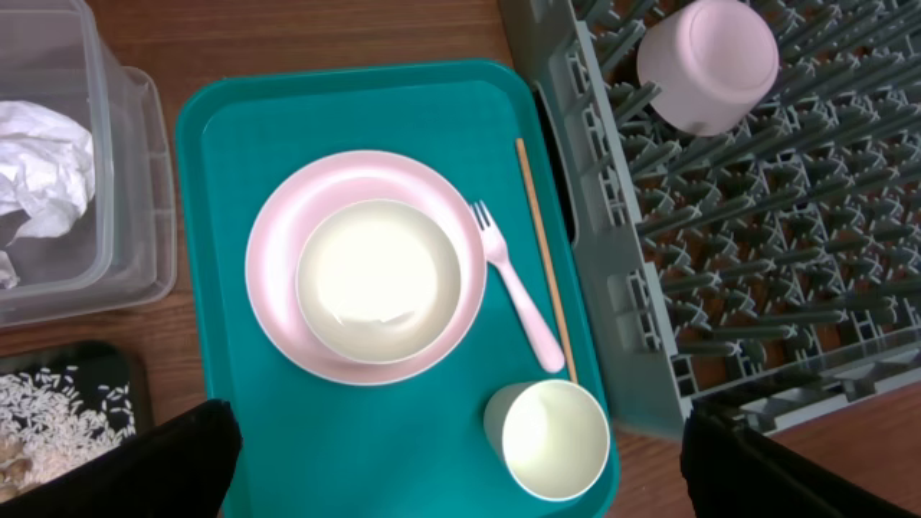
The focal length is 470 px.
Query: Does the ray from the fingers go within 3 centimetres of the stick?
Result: Nope.
